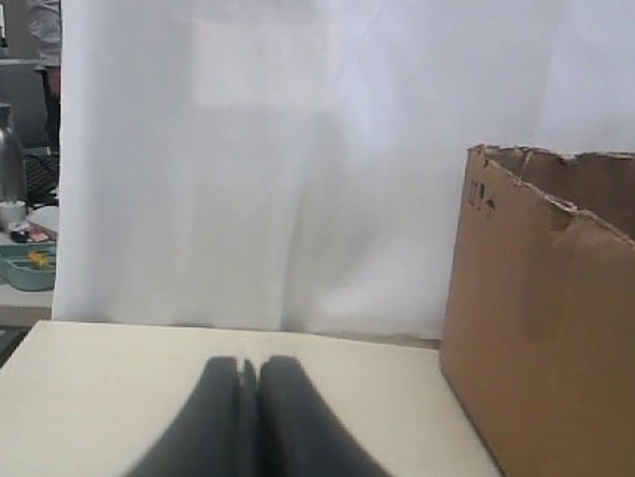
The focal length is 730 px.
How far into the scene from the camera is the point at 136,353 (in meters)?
0.66

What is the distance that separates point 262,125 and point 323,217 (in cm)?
10.5

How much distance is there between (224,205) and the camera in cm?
68.2

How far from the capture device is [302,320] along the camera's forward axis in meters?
0.73

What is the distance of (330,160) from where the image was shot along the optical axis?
0.67 m

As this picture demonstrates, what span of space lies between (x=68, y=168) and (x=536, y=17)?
43.5cm

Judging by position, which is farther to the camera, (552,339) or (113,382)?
(113,382)

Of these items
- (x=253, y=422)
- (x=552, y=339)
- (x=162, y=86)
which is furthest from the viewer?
(x=162, y=86)

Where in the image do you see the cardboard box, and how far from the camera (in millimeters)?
(598, 385), 409 millimeters

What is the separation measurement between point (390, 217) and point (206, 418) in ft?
2.01

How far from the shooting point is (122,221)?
0.68 meters

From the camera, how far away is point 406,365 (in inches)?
26.65

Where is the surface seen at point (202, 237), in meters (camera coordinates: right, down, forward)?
(-0.111, -0.001, 0.691)

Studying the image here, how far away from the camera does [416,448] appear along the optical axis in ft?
1.81

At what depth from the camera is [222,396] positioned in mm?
98

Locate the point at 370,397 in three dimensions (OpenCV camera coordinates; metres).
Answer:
(0.044, 0.134, 0.616)

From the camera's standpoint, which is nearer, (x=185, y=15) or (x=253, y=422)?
(x=253, y=422)

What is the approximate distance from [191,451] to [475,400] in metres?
0.53
